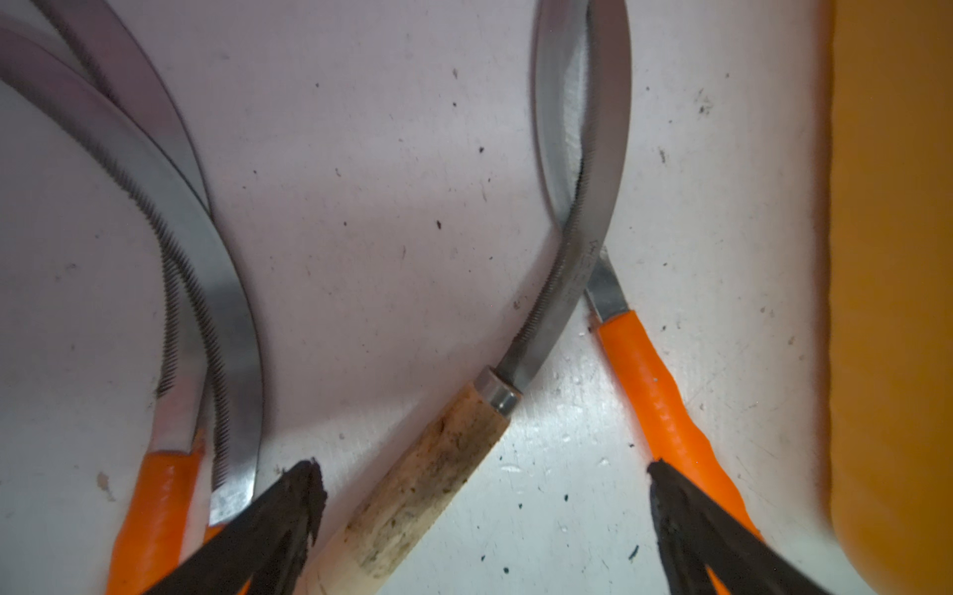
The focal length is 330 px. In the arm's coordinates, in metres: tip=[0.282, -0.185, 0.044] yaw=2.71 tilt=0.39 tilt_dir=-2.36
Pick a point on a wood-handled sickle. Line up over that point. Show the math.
Wood-handled sickle: pixel (428, 473)
Going straight down, the gripper lands at: (471, 451)
Gap right in the picture ~ -0.015 m
Gap up in the picture ~ -0.007 m
Picture right, in the arm's axes = (cos(yaw), sin(yaw)) = (cos(2.71), sin(2.71)) = (-0.908, 0.418)
Picture up, in the arm's axes = (-sin(yaw), cos(yaw)) = (-0.418, -0.908)
Move = gap right * picture right + gap up * picture up = -0.015 * (-0.908, 0.418) + (-0.007) * (-0.418, -0.908) = (0.017, 0.000) m
New position = tip + move = (0.282, -0.185) + (0.017, 0.000) = (0.299, -0.185) m
Distance to move = sqrt(0.017**2 + 0.000**2) = 0.017 m
Already lined up (within 0.02 m)? 0.017 < 0.02, so yes
